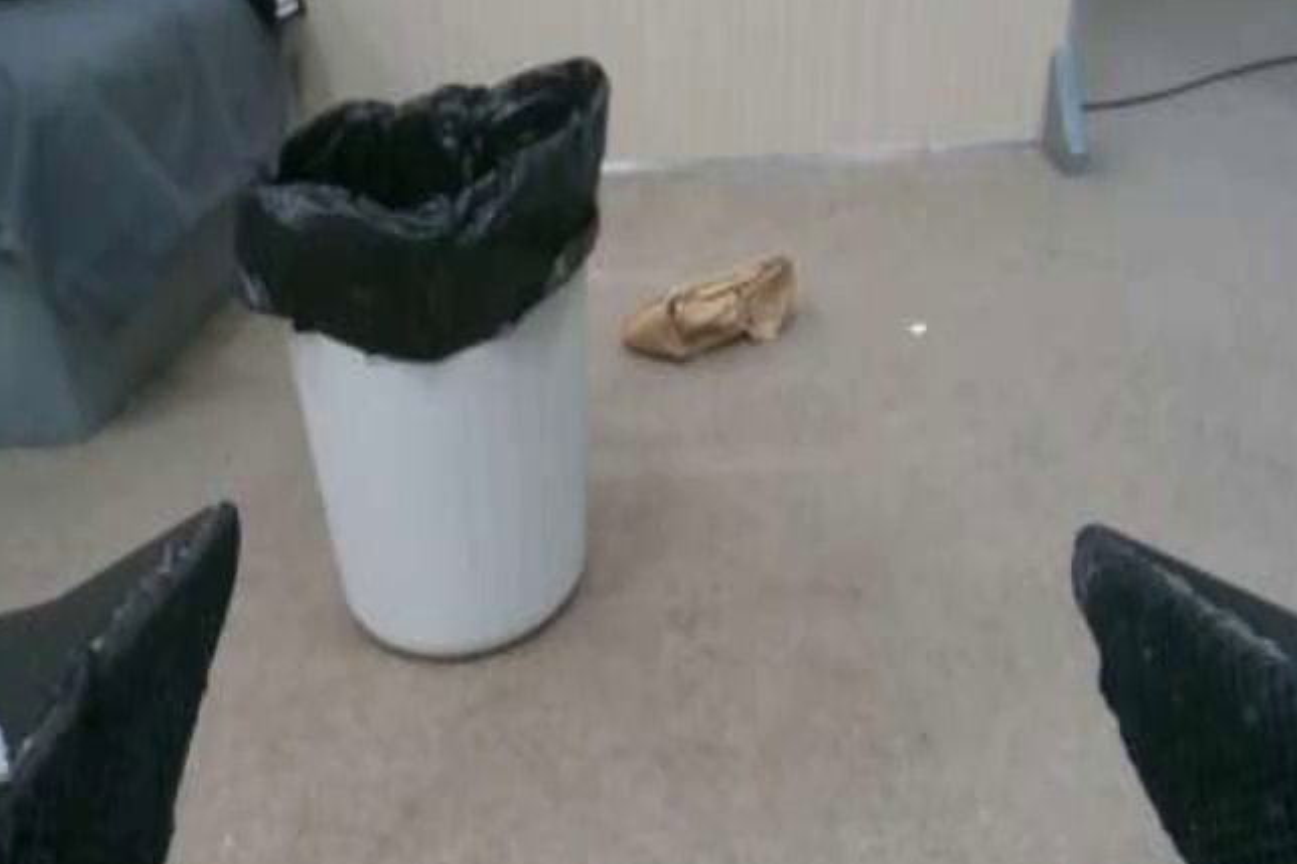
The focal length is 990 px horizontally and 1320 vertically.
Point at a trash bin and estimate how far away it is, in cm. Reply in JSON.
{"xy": [421, 230], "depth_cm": 57.0}
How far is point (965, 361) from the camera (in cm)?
98.3
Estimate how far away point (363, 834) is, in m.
0.588
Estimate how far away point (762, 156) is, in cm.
157.9
